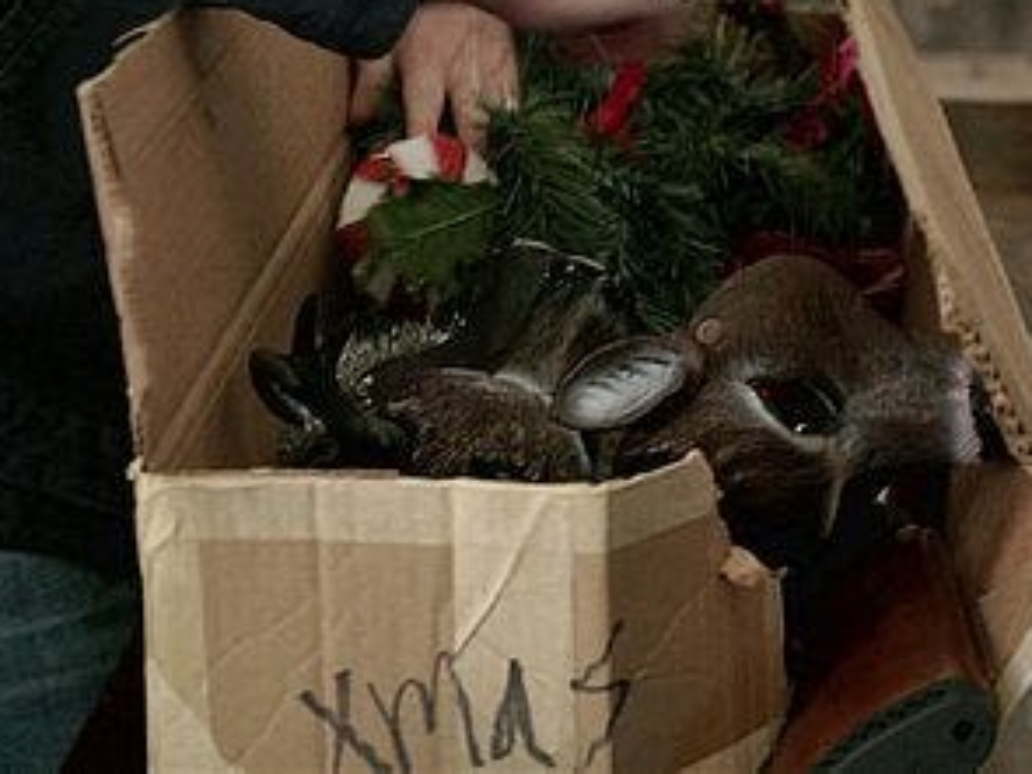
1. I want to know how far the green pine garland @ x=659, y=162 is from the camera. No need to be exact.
about 205 cm
